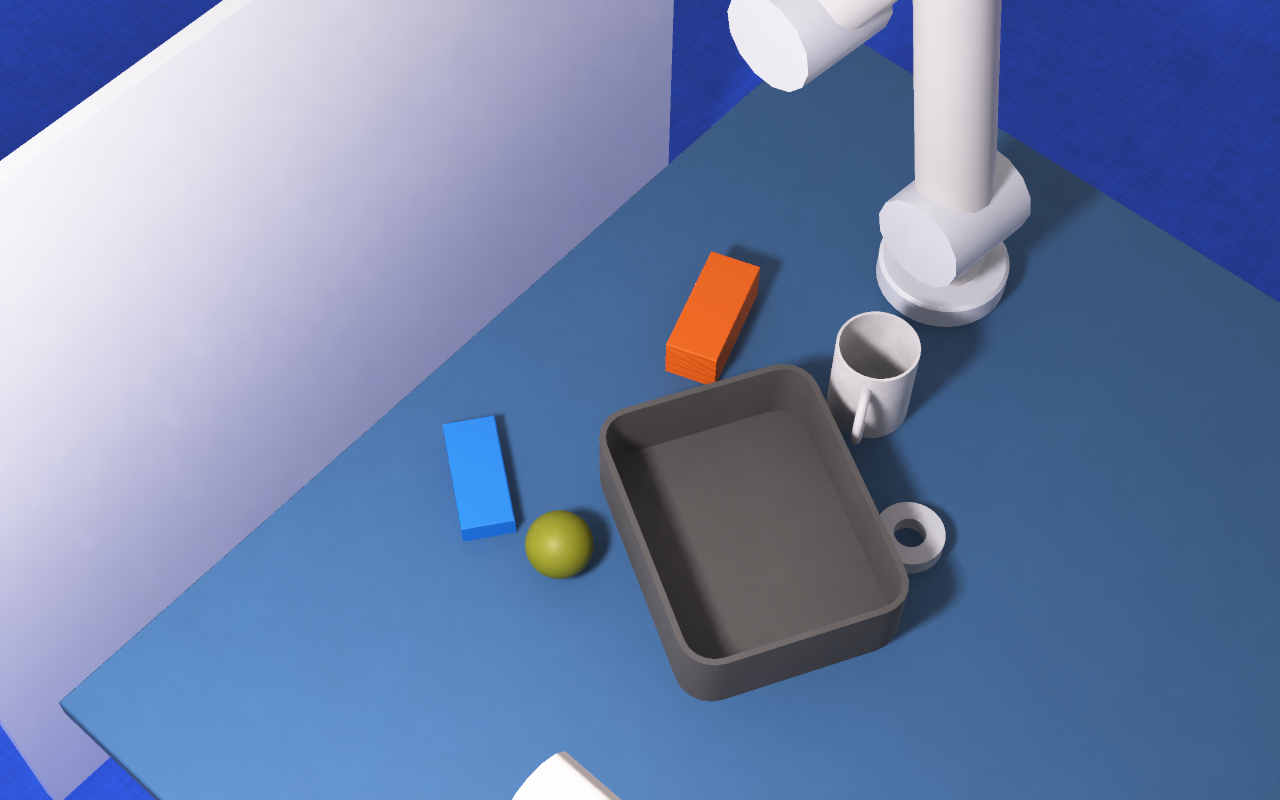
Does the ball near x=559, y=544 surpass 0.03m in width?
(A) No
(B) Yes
(B)
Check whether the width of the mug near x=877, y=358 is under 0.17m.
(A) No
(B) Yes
(B)
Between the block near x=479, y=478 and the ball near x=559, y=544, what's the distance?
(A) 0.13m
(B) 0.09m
(A)
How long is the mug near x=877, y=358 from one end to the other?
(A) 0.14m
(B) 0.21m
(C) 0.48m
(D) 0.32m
(A)
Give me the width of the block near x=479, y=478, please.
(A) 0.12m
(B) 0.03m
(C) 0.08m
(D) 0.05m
(D)
